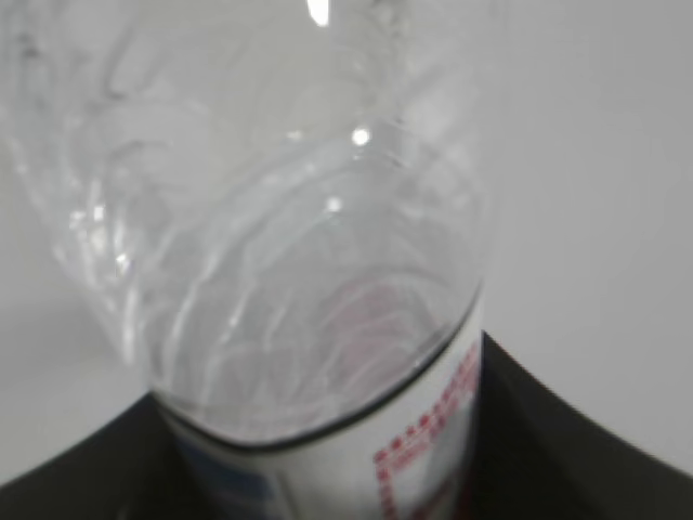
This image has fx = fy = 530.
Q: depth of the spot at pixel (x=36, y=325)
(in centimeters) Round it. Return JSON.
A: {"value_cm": 21}
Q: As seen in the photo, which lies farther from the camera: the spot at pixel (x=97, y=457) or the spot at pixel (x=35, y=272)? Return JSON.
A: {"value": "spot at pixel (x=35, y=272)"}
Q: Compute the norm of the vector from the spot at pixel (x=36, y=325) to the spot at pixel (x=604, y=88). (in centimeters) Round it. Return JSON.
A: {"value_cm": 33}
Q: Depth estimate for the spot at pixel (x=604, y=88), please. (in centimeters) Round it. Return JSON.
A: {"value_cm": 33}
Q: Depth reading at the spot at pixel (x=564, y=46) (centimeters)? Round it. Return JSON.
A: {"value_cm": 34}
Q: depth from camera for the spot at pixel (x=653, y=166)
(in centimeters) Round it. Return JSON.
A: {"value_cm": 31}
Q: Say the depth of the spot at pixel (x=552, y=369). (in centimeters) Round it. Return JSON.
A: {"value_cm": 30}
